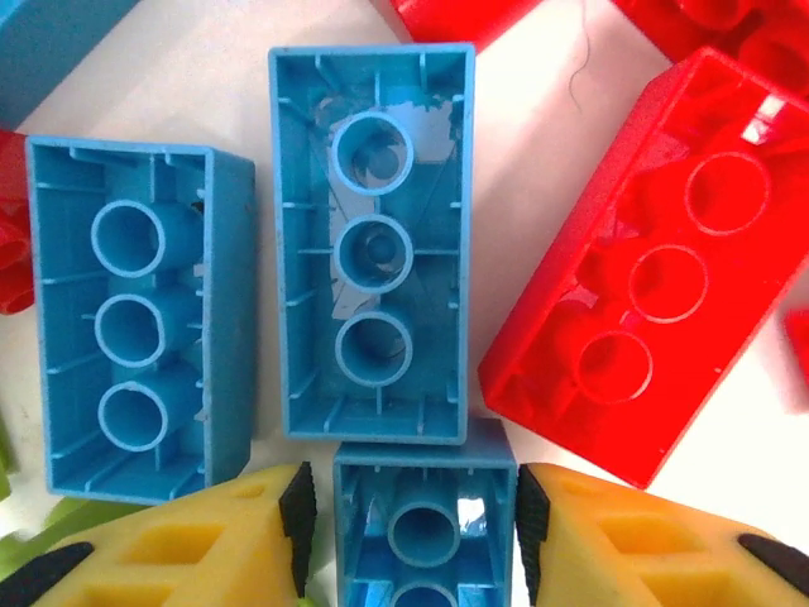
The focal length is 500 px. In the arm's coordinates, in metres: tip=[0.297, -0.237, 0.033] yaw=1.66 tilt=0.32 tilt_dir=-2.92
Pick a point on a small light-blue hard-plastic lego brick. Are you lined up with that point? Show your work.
Small light-blue hard-plastic lego brick: at (424, 531)
Spot straight below the gripper: (413, 487)
Gap right in the picture ≈ 0.002 m
Gap up in the picture ≈ -0.009 m
Picture right, in the arm's axes = (cos(yaw), sin(yaw)) = (cos(1.66), sin(1.66)) = (-0.089, 0.996)
Picture up, in the arm's axes = (-sin(yaw), cos(yaw)) = (-0.996, -0.089)
Move = gap right × picture right + gap up × picture up = 0.002 × (-0.089, 0.996) + (-0.009) × (-0.996, -0.089) = (0.009, 0.003) m
Target = tip + move = (0.297, -0.237) + (0.009, 0.003) = (0.306, -0.234) m
Distance to move = √(0.009² + 0.003²) = 0.009 m
Lined up (within 0.02 m)? 0.009 < 0.02, so yes
